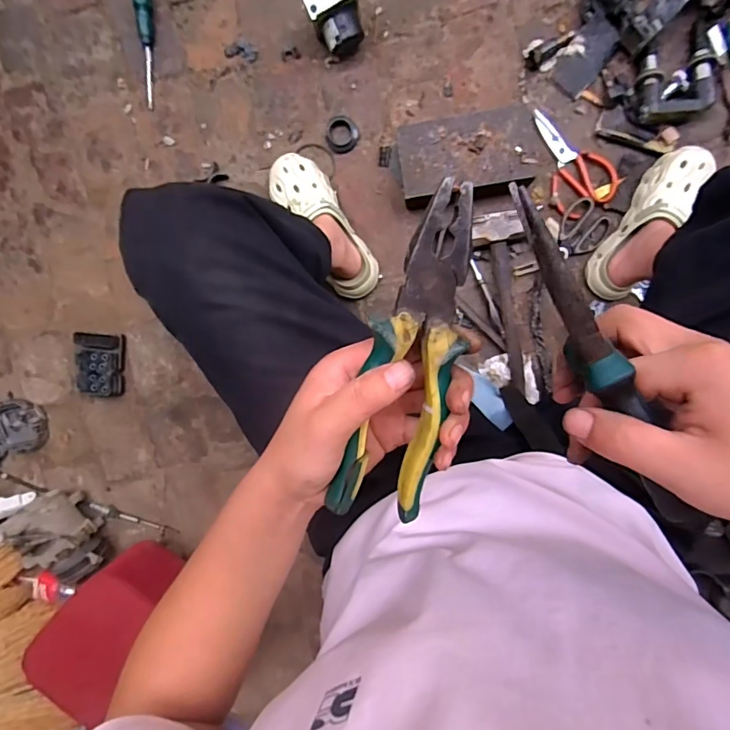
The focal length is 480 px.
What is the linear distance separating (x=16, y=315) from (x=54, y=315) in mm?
82

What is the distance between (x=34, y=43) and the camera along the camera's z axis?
36.98 inches

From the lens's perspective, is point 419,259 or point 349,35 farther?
point 349,35

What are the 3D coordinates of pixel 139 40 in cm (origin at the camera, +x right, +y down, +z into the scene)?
(-38.9, -55.8, 91.7)

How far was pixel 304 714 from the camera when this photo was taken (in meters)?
0.22

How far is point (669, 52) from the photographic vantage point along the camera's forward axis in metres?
0.81

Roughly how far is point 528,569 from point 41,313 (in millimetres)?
1029

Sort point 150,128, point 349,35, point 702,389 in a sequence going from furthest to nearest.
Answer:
1. point 150,128
2. point 349,35
3. point 702,389

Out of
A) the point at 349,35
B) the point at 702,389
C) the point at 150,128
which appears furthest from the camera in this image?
the point at 150,128

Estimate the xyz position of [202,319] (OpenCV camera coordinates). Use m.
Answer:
(-0.144, -0.038, 0.445)

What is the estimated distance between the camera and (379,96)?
0.88 metres

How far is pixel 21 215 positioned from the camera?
3.208ft

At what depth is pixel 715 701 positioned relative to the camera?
7.36 inches

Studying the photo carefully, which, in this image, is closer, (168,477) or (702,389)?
(702,389)

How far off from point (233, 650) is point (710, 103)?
975 millimetres

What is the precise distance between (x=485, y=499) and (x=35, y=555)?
35.95 inches

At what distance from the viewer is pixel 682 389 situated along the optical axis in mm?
209

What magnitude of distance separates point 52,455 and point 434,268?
105.6 cm

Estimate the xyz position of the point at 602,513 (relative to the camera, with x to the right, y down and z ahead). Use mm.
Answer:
(200, 126, 379)

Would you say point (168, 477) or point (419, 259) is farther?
point (168, 477)

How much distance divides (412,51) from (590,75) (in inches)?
11.75

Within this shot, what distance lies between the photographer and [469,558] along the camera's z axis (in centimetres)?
32.1

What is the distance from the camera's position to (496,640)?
9.13 inches
